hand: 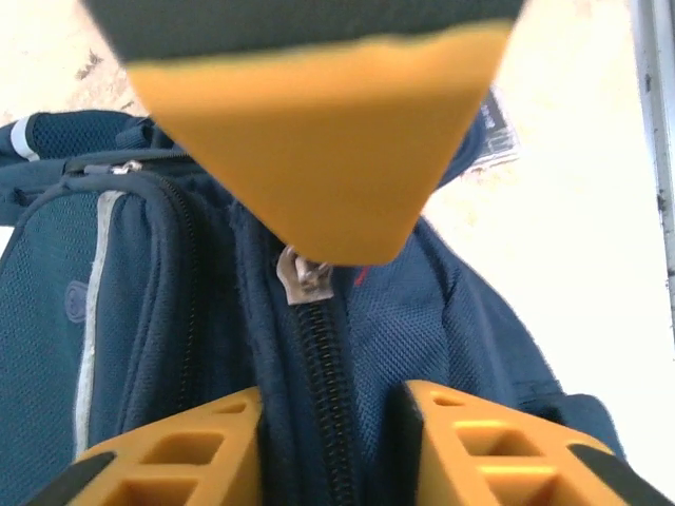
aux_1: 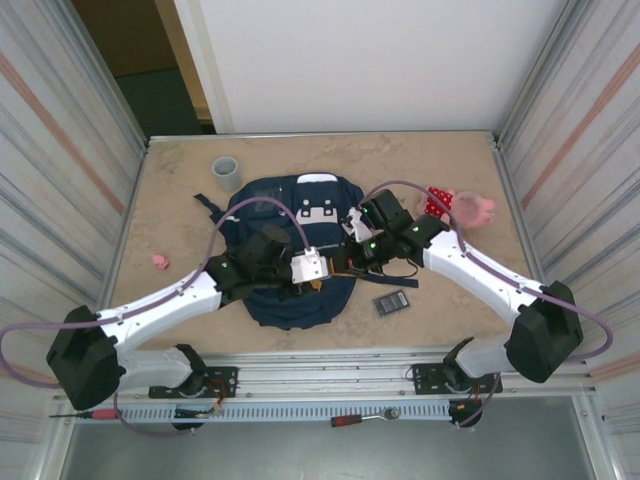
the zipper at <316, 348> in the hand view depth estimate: 8.2 centimetres
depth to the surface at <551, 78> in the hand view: 26.8 centimetres
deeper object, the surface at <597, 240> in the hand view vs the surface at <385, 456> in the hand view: The surface at <597, 240> in the hand view
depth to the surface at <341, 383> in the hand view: 8.1 centimetres
